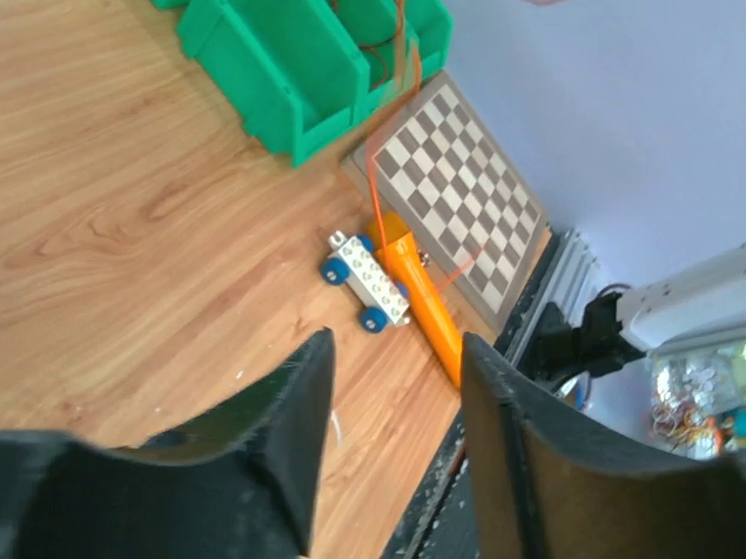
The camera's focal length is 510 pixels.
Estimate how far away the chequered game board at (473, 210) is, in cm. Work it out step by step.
Actual size ≈ 28.0 cm
Edge pixels: (400, 119), (526, 275)
Size in pixels = √((526 - 400)² + (275 - 119)²) = 201 px
Depth = focal length · actual size / size in pixels = 510 · 28.0 / 201 = 71.0 cm
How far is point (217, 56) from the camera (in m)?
0.471
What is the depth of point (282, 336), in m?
0.463
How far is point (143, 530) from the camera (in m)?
0.044
